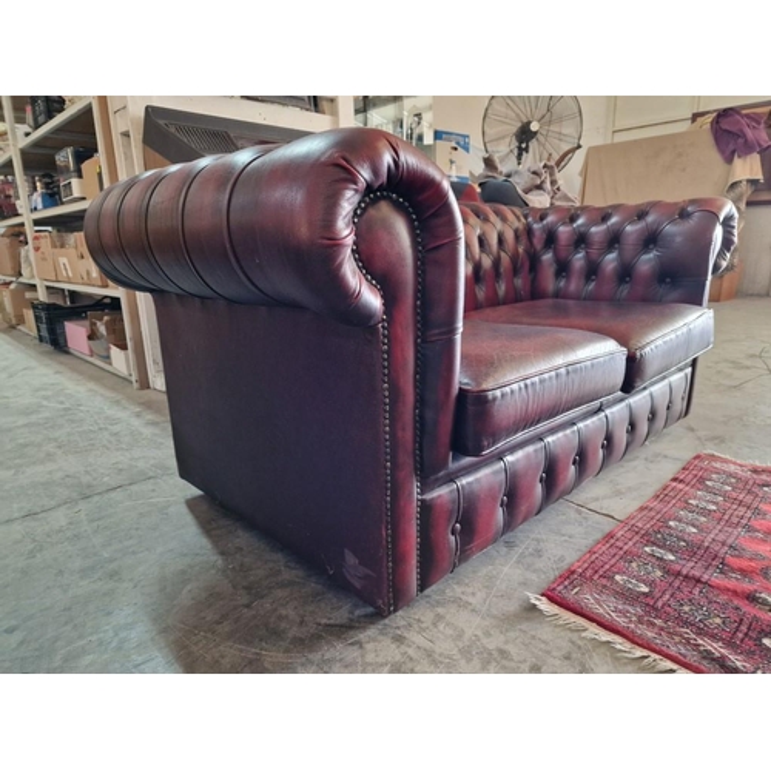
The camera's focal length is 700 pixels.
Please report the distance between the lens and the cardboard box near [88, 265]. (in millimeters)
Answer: 3846 millimeters.
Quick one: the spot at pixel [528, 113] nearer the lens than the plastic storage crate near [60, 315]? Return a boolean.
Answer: False
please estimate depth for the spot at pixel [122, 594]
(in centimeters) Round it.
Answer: 191 centimeters.
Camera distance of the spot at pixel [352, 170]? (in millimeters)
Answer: 1502 millimeters.
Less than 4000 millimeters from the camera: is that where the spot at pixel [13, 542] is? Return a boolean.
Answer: True
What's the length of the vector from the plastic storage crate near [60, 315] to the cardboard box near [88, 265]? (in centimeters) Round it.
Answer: 101 centimeters.
